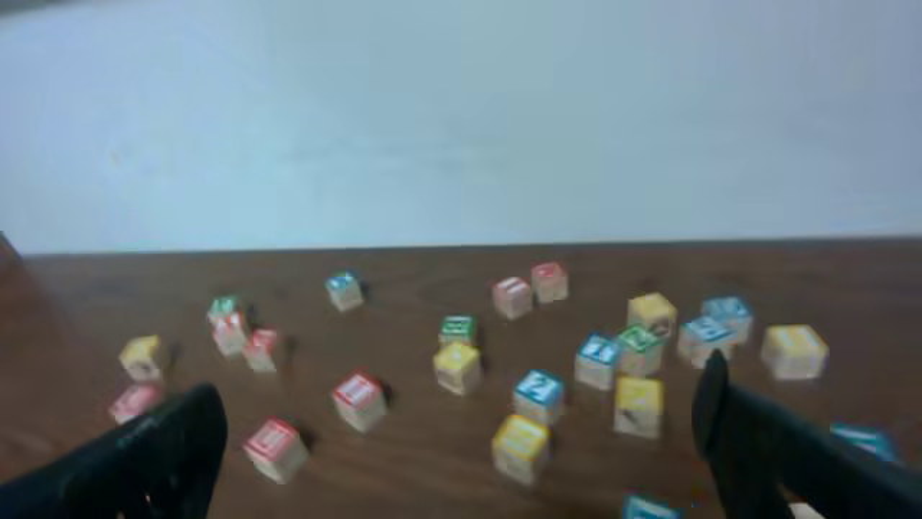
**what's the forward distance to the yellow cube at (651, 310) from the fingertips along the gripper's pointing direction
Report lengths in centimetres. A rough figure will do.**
~30 cm.

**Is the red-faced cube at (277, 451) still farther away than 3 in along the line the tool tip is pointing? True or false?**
True.

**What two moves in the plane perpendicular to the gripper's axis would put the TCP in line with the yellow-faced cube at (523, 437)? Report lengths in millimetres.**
47 mm right, 183 mm down.

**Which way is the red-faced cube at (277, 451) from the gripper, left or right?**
Left.

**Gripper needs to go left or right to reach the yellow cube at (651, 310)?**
Right.

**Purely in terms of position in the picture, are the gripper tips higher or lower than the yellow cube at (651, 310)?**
Lower.

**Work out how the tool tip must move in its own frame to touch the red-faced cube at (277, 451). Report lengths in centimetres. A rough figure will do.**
14 cm left, 21 cm down, 19 cm forward.

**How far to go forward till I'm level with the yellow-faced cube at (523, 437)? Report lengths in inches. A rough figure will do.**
~7 in.

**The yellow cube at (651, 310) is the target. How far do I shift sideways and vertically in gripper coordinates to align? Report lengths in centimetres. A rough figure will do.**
18 cm right, 15 cm down.

